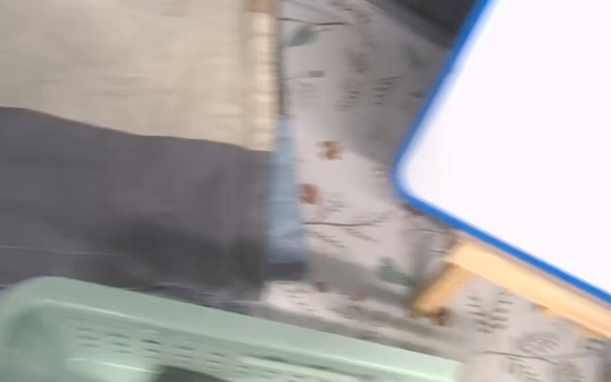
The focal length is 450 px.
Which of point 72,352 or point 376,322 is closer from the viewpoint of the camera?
point 72,352

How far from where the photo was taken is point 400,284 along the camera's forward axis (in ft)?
1.060

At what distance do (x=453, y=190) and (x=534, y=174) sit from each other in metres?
0.042

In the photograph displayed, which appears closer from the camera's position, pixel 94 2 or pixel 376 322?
pixel 376 322

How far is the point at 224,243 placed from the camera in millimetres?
287

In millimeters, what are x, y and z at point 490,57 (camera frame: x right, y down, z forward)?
(84, -55, 206)

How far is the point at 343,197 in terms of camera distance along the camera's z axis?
34.3cm

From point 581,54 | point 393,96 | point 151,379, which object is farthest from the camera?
point 393,96

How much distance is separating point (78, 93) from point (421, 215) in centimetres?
24.0

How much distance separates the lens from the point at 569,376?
323 mm

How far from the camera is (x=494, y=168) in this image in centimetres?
23.2

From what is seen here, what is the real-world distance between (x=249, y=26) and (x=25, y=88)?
14.9 cm

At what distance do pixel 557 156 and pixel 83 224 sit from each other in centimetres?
25.7

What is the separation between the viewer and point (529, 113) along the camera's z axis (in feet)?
0.703

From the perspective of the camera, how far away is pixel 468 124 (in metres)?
0.224

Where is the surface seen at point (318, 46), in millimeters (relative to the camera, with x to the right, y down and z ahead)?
(14, -106, 398)

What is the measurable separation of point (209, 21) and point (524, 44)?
8.63 inches

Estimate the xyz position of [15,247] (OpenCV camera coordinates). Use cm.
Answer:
(-14.7, 3.0, 25.5)

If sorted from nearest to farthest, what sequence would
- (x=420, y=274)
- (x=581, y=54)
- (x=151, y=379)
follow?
1. (x=581, y=54)
2. (x=151, y=379)
3. (x=420, y=274)

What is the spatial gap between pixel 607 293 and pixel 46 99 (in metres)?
0.353

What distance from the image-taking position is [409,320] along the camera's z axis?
0.312m

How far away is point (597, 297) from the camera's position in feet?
0.835
